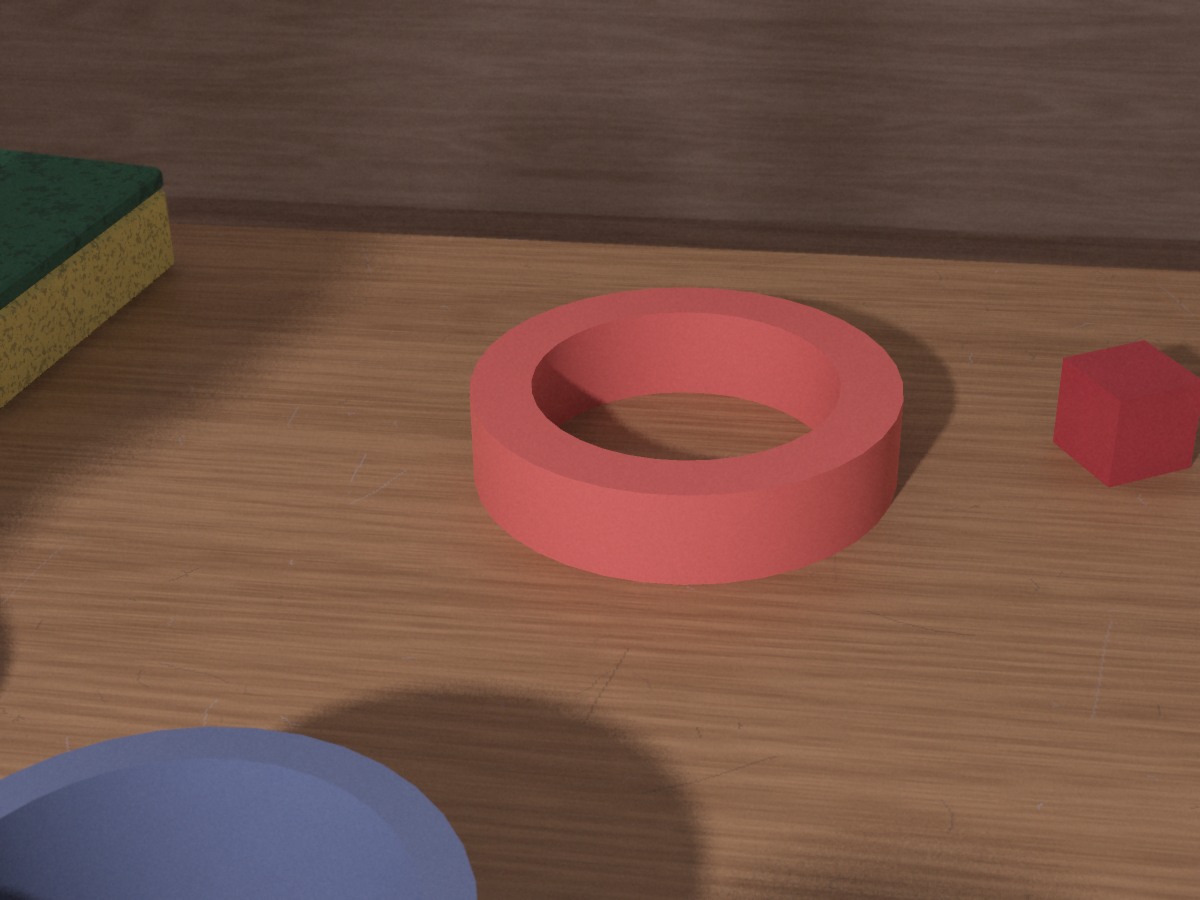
viewer distance to the block at 1127,413: 46 cm
more distant of the spot at 277,743 / the spot at 619,511: the spot at 619,511
farther from lens, the spot at 200,722 or the spot at 1026,32: the spot at 1026,32
the spot at 174,189 distance from lens: 298 cm
lens-to-spot at 223,219 distance: 291 cm
the spot at 40,299 depth from viewpoint: 52 cm
distance between the spot at 200,722 and the spot at 1026,32: 247 cm
